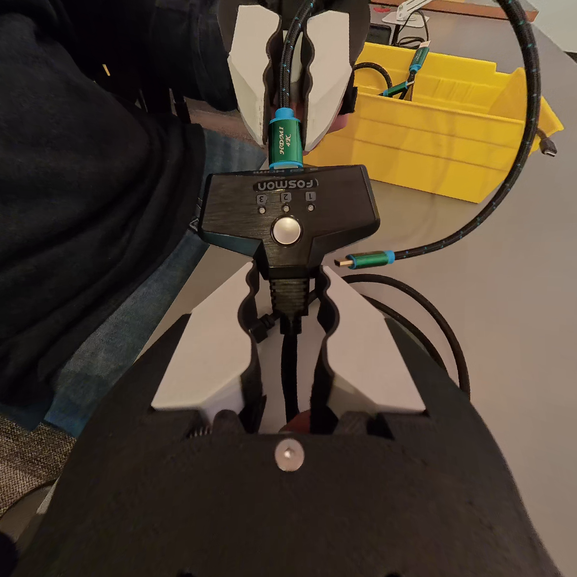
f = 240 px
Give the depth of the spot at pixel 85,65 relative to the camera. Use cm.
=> 29.0 cm.
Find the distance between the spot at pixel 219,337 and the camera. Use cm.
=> 8.2 cm.
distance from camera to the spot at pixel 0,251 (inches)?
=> 6.5 in.
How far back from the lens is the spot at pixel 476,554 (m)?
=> 0.038 m.
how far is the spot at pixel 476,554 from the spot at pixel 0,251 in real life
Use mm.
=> 267 mm.
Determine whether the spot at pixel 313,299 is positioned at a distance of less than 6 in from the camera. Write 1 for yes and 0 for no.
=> 0
